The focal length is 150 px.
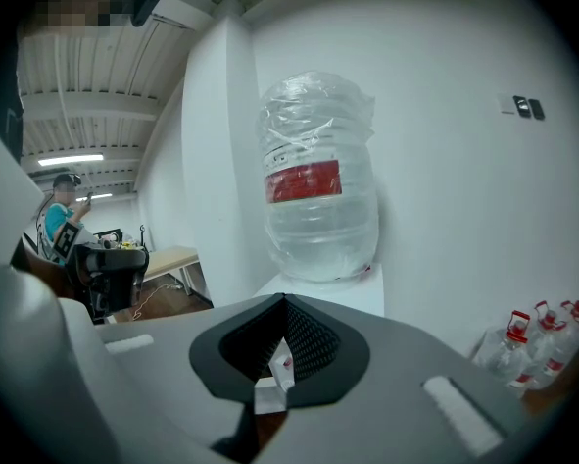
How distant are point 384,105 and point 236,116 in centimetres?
64.2

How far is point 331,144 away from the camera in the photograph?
0.707 ft

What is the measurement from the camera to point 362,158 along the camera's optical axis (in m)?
0.244

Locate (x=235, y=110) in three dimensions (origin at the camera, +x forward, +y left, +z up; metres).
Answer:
(0.540, 0.251, 0.560)

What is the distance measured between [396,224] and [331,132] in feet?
1.606

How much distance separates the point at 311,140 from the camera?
0.710ft

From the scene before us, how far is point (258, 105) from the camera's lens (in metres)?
0.670

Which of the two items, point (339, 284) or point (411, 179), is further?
point (411, 179)

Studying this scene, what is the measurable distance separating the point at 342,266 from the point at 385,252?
0.407 m

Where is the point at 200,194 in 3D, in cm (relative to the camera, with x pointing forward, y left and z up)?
(73.2, 49.4, 20.2)

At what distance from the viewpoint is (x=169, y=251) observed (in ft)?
4.846

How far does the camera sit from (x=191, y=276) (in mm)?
1862

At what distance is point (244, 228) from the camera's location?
59.2cm

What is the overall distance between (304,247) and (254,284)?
44.7 centimetres

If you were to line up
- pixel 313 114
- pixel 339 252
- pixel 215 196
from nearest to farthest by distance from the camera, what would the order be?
pixel 313 114 < pixel 339 252 < pixel 215 196

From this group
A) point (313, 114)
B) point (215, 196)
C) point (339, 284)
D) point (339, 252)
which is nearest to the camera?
point (313, 114)

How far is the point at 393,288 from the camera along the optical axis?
1.863ft

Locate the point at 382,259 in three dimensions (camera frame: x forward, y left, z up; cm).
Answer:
(57.2, -39.8, -12.1)

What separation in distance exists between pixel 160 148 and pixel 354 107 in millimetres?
2915

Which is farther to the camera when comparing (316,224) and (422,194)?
(422,194)

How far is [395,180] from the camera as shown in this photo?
1.577ft

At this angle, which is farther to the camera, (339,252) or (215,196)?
(215,196)

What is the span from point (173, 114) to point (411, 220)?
8.931 ft
